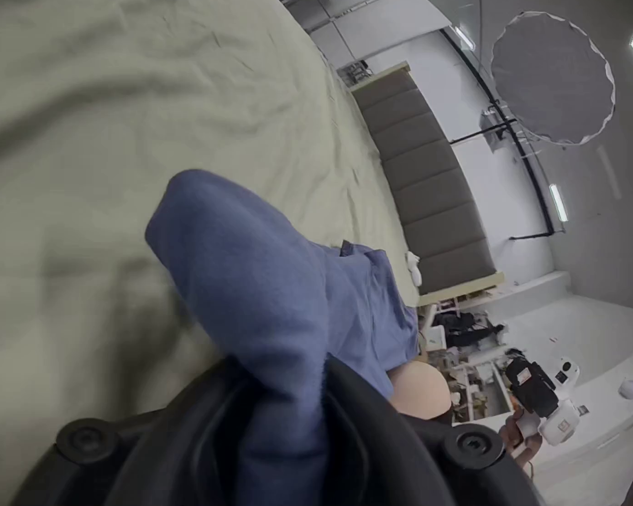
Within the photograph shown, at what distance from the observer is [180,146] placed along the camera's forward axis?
13.1 centimetres

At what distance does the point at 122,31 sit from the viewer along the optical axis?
9.0cm

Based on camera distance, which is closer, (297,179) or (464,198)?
(297,179)

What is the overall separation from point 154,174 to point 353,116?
38.38 inches

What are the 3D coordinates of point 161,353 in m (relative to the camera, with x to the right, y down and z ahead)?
(-0.067, 0.046, 0.096)

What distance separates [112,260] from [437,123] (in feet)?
4.382

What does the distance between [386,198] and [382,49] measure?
93.98 inches

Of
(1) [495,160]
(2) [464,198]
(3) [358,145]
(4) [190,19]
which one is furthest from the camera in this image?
(1) [495,160]

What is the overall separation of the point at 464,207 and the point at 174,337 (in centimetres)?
116.3

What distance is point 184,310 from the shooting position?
113mm

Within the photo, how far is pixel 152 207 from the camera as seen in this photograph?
0.354 feet

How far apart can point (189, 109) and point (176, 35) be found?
0.083 m

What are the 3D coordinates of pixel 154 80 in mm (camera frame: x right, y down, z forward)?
(-100, -108, 116)

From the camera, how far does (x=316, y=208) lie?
29.9 cm

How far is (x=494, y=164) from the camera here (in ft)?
18.453

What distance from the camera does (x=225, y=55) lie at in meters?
0.199

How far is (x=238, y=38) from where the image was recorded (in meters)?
0.238

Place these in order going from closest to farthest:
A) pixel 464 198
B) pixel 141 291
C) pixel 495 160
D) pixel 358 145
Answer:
pixel 141 291, pixel 358 145, pixel 464 198, pixel 495 160

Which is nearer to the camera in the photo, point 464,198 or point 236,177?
point 236,177

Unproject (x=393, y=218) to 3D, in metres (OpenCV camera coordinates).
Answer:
(0.295, -0.129, 0.962)

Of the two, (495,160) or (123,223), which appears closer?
(123,223)

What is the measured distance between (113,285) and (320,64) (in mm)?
921

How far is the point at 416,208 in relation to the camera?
109.7 centimetres
